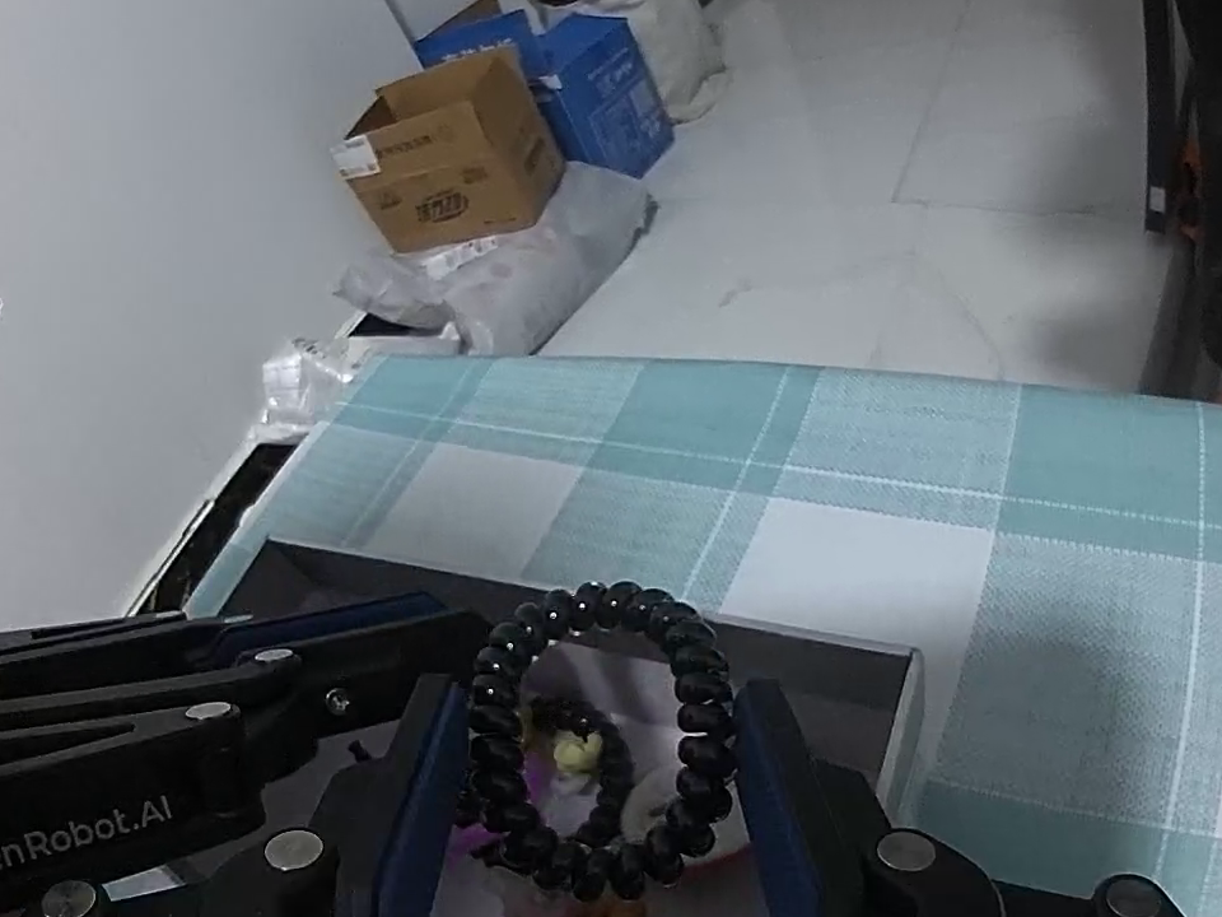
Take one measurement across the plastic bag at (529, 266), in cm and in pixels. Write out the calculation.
True size ≈ 41.1 cm
Endpoints: (402, 324), (648, 213)
Apparent size = √((648 − 402)² + (324 − 213)²) = 270 px
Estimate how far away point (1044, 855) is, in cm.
14.1
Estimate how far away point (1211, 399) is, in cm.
60.6
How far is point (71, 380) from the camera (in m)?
0.84
